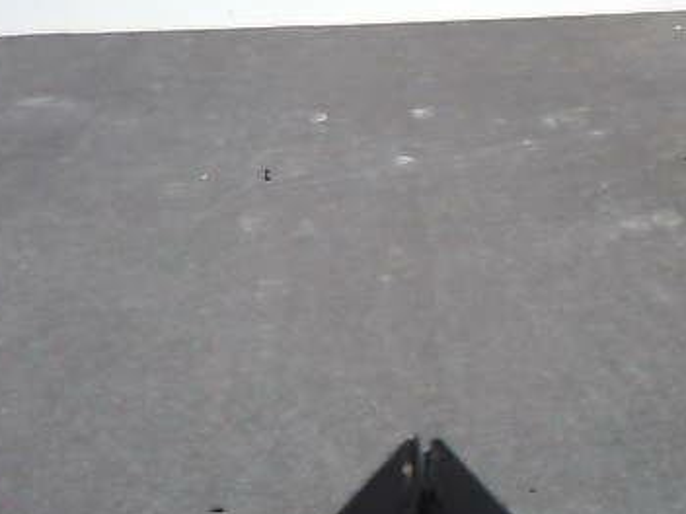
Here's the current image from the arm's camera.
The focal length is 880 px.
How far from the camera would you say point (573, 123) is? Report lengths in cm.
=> 52.6 cm.
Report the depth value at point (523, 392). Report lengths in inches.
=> 12.4 in.
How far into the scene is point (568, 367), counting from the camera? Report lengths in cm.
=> 32.6 cm.
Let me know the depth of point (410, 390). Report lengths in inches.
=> 12.6 in.
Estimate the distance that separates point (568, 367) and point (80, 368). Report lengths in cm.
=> 18.4 cm.
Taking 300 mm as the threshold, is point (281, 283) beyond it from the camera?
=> Yes.
